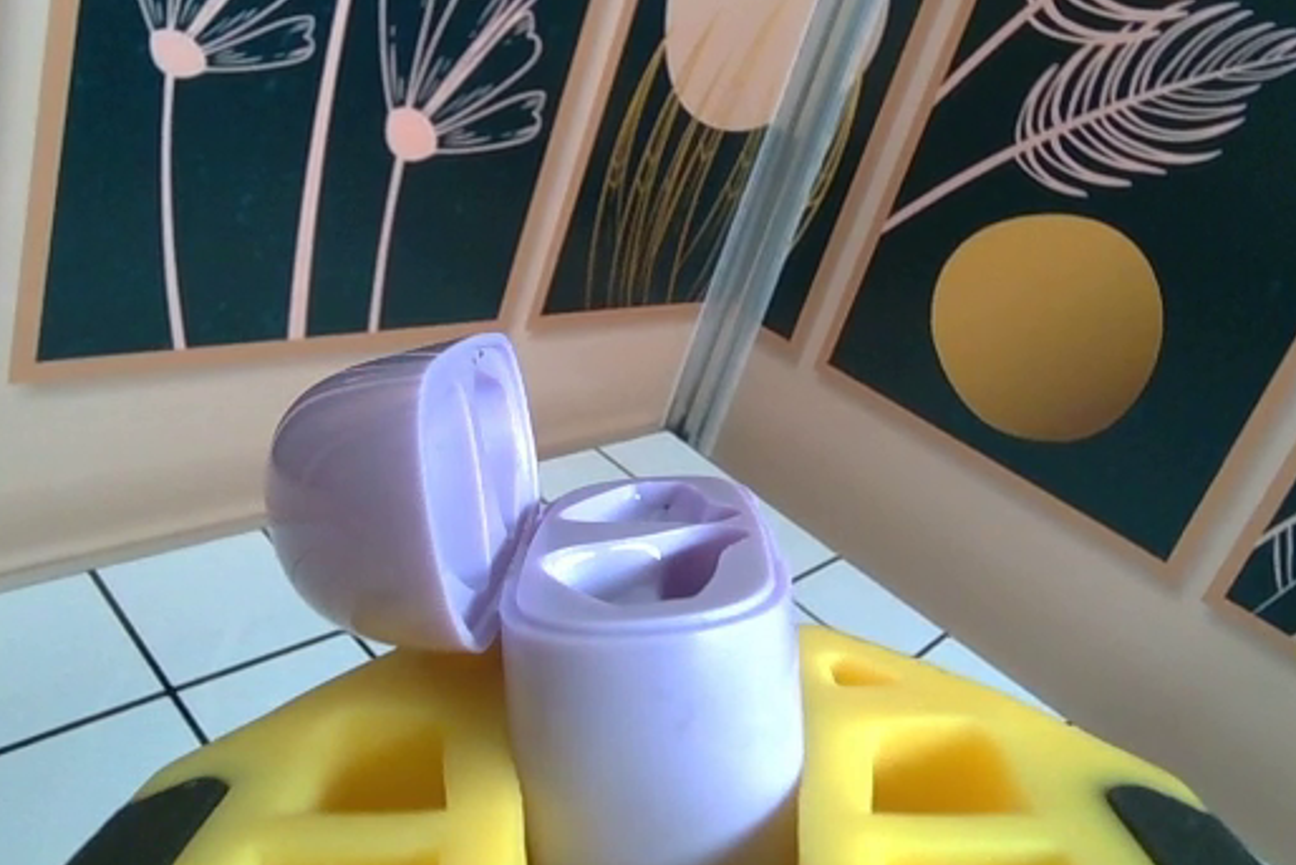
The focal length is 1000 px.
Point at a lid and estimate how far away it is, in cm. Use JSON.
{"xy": [402, 477], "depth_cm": 6.5}
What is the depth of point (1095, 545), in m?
0.75
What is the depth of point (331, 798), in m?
0.06
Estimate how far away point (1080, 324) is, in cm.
75.1
